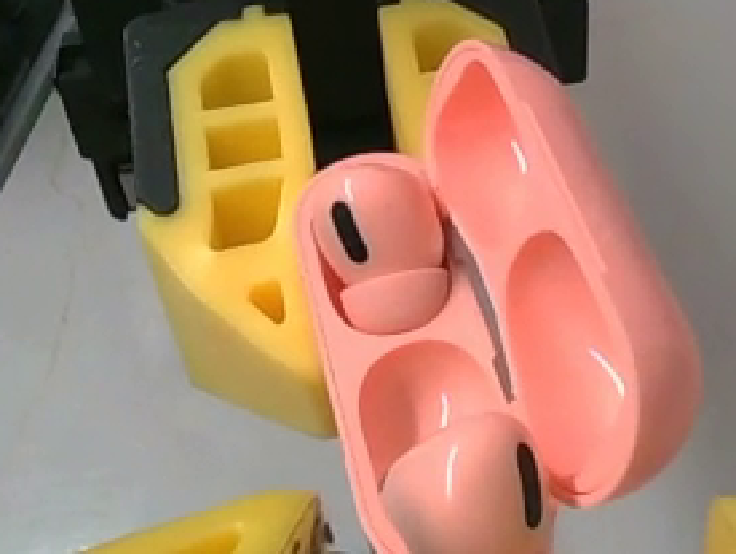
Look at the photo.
From the viewpoint of this photo, the point at 279,293 is fourteen centimetres away.
In the depth comparison of the point at 445,306 and the point at 247,65, the closer one is the point at 445,306.
From the lens, the point at 584,429 is about eleven centimetres away.
Of the point at 408,148 and the point at 17,309, the one sitting further away is the point at 17,309.
Seen from the camera, the point at 175,314 lies at a depth of fifteen centimetres.
